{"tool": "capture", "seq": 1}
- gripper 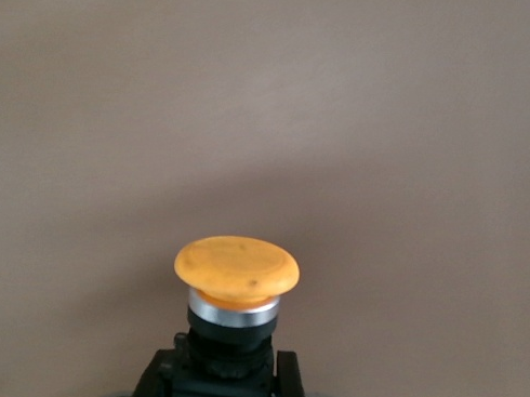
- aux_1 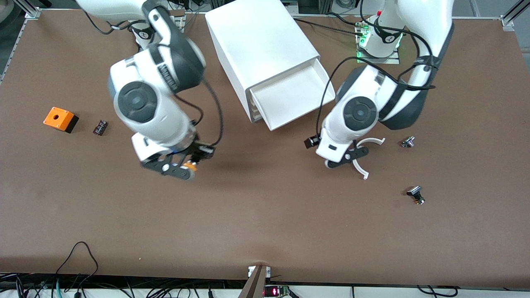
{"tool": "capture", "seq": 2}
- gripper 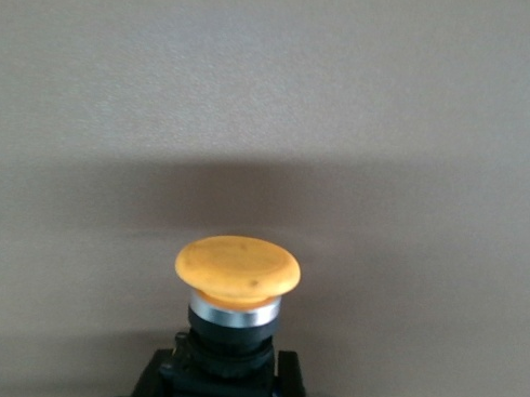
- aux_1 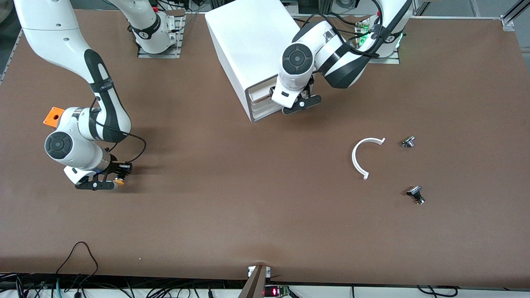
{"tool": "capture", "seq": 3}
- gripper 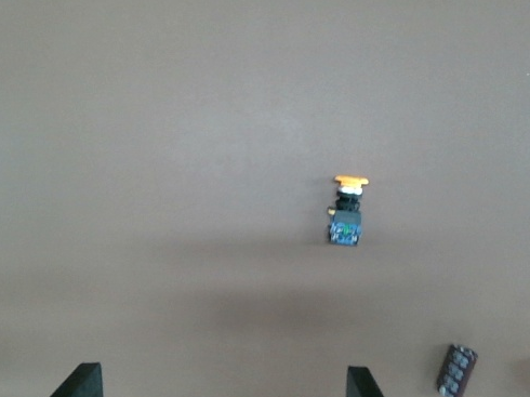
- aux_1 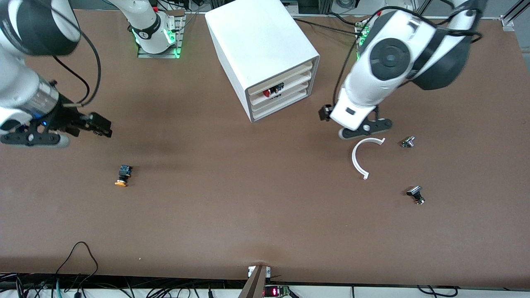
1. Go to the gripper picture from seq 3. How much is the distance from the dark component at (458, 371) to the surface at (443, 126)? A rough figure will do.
Best guess: 0.29 m.
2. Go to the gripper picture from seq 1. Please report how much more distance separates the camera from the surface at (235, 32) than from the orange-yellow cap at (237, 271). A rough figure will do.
It's 0.28 m deeper.
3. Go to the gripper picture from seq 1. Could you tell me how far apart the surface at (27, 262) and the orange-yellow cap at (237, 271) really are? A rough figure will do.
I'd say 0.40 m.
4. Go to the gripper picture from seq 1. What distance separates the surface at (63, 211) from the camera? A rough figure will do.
Roughly 0.43 m from the viewpoint.
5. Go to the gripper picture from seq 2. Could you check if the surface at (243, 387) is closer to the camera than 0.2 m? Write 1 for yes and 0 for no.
1
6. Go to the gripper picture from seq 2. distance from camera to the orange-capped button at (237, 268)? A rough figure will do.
Depth: 0.13 m.
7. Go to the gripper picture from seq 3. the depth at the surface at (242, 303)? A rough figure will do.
Looks like 0.52 m.
